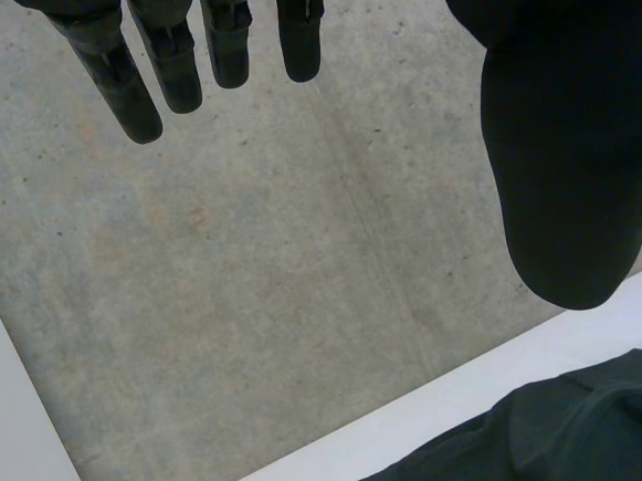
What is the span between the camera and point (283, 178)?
0.69 metres

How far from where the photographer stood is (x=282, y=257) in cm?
69.6

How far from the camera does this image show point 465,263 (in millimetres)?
751

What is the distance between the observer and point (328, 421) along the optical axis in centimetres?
71.6

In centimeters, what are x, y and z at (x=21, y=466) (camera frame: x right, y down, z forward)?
(-37.6, 28.4, 53.6)

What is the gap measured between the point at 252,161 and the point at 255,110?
0.271 ft

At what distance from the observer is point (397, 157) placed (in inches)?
28.51

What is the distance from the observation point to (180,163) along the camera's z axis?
0.67m

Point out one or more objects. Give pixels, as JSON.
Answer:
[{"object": "shorts", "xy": [555, 445]}]

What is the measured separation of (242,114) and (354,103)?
182 mm

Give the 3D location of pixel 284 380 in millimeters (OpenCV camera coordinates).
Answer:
(-59, 227, 701)

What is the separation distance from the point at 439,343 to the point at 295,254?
0.29 metres

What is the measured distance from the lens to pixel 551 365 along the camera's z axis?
2.124 ft

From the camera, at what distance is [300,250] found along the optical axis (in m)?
0.70

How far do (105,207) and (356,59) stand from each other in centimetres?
46.1
